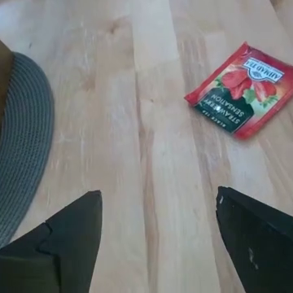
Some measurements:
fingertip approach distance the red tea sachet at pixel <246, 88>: 12 cm
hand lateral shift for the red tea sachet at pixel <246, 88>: 8 cm to the right
